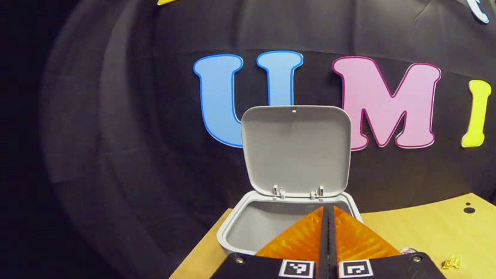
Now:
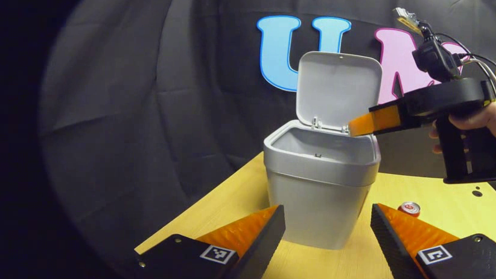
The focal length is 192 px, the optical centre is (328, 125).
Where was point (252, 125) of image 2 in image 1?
[209, 184]
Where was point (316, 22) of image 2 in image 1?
[261, 59]
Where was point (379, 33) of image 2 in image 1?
[337, 64]
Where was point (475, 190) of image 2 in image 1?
[466, 207]
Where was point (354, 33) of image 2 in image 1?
[308, 68]
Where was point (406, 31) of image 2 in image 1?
[368, 57]
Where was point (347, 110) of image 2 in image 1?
[312, 173]
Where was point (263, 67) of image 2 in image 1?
[206, 121]
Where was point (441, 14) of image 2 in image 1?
[405, 30]
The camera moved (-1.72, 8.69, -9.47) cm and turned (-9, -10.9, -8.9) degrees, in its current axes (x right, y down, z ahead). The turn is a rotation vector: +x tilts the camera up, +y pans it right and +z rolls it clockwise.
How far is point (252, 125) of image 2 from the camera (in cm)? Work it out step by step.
Match in image 1: (209, 184)
Lens distortion: too large to triangulate
Depth ≈ 74.6 cm
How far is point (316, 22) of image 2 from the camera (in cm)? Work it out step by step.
Match in image 1: (261, 59)
Lens distortion: too large to triangulate
Depth ≈ 56.6 cm
